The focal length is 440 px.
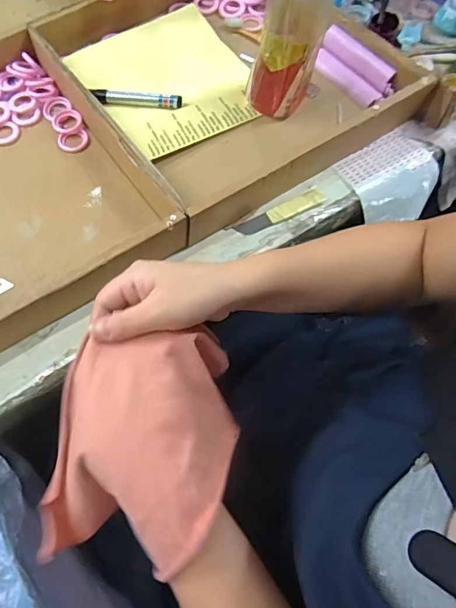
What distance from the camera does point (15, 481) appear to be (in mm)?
391

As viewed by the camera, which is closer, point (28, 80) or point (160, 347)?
point (160, 347)

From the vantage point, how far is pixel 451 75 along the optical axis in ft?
2.00

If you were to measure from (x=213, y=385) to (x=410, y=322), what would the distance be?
30.0 cm

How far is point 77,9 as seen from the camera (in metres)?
0.56

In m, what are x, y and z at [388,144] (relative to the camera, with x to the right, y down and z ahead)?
(0.184, -0.193, 0.575)

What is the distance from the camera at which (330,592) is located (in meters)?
0.24

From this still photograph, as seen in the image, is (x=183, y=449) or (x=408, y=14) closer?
(x=183, y=449)

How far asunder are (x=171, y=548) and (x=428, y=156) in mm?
517

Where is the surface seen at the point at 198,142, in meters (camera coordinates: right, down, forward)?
(-0.044, -0.196, 0.535)

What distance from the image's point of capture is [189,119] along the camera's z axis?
54.0 centimetres

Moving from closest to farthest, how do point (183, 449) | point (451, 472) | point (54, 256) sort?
1. point (451, 472)
2. point (183, 449)
3. point (54, 256)

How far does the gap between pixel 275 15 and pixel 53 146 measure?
1.003 feet

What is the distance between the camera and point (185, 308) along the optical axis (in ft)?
1.06

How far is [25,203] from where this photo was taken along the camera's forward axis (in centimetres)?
48.1

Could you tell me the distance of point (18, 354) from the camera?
1.344 ft

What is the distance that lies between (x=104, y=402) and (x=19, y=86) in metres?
0.47

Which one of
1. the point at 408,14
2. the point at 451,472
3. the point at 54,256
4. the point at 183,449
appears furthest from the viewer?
the point at 408,14

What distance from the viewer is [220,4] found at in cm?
65.8

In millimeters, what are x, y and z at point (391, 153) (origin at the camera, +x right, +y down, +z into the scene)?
(184, -178, 566)

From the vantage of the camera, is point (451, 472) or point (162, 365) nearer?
point (451, 472)

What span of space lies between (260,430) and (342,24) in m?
0.52

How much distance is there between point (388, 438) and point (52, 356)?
11.81 inches
